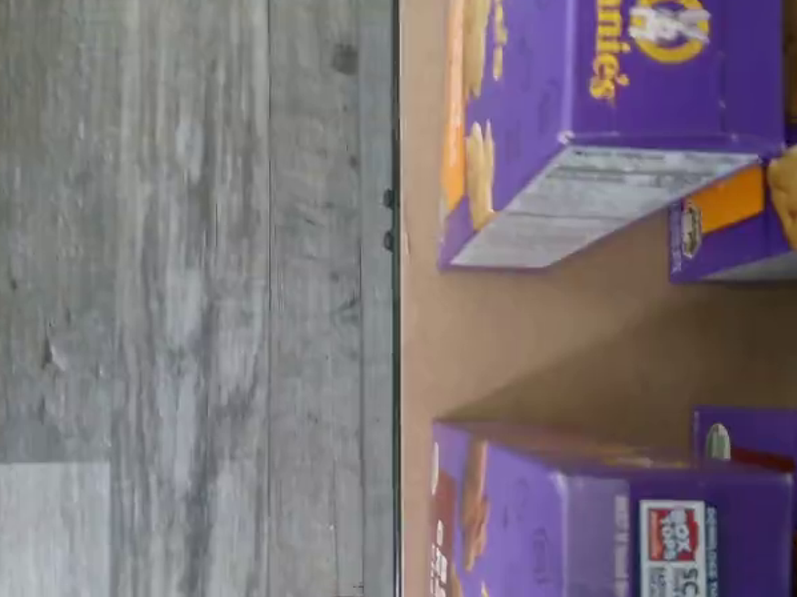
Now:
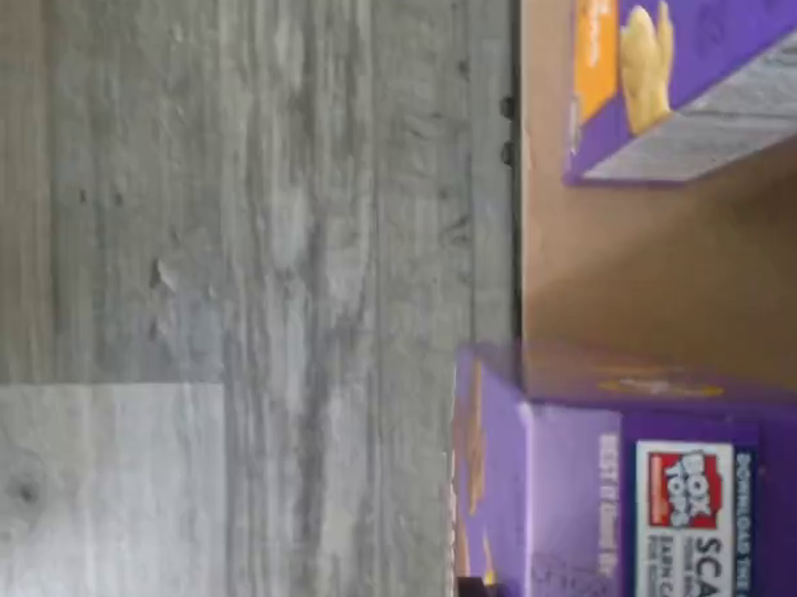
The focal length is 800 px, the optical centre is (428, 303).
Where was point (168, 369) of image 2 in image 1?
[55, 448]
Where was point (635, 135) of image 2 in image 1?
[476, 230]
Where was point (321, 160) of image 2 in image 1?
[217, 245]
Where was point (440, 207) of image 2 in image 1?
[332, 288]
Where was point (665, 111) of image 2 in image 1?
[490, 212]
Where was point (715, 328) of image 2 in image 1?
[574, 402]
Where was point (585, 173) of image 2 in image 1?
[453, 260]
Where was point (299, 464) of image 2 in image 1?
[186, 541]
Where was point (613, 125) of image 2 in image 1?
[465, 220]
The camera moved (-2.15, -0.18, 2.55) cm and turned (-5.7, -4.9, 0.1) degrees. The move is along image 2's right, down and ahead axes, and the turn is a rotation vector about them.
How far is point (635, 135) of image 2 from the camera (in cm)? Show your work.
Same point in image 1: (476, 230)
Lens distortion: small
Without the rotation = (476, 230) rotated by (5.7, 4.9, -0.1) degrees = (546, 148)
Shift in x = 546 - 635 = -89 px
Pixels from centre = 546 - 428 = 118 px
Depth = (focal length * move right - pixels from centre * move ahead) / shift = (800 * (-2.15) - 118 * 2.55) / (-89) = (-1720 - 300.9) / (-89) = -2020.9 / (-89) = 22.7 cm
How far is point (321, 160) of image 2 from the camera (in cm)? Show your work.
Same point in image 1: (217, 245)
Lens distortion: small
Without the rotation = (217, 245) rotated by (5.7, 4.9, -0.1) degrees = (287, 166)
Shift in x = 287 - 321 = -34 px
Pixels from centre = 287 - 428 = -141 px
Depth = (focal length * move right - pixels from centre * move ahead) / shift = (800 * (-2.15) - (-141) * 2.55) / (-34) = (-1720 - (-359.55)) / (-34) = -1360.45 / (-34) = 40.0 cm
